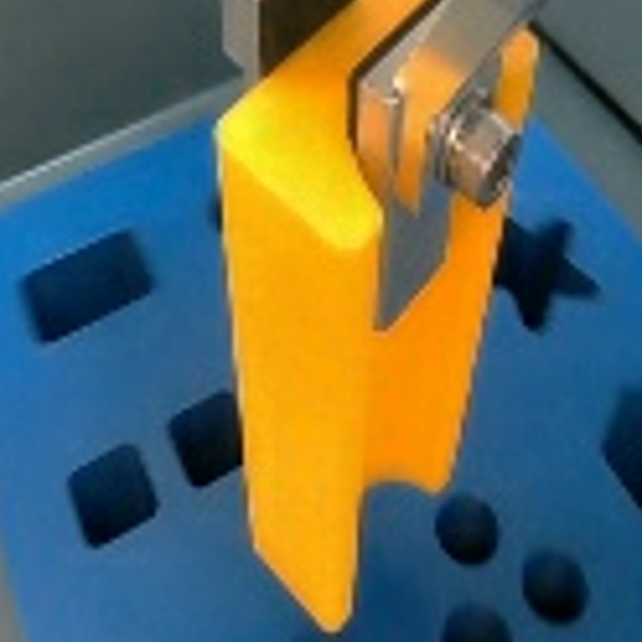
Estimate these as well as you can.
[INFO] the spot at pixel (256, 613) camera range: 217mm
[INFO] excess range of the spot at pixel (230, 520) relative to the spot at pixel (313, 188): 113mm
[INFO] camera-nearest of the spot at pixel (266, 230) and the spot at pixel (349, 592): the spot at pixel (266, 230)
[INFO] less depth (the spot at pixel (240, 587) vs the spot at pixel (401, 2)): the spot at pixel (401, 2)
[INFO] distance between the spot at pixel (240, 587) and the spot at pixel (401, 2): 130mm
